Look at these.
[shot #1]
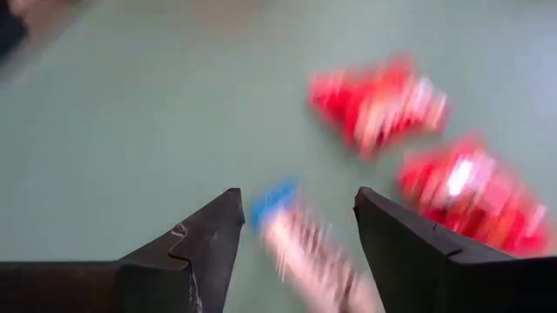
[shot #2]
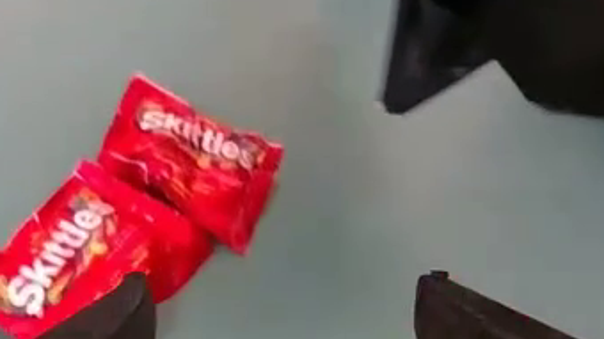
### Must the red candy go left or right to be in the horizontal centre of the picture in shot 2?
right

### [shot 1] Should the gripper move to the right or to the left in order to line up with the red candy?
right

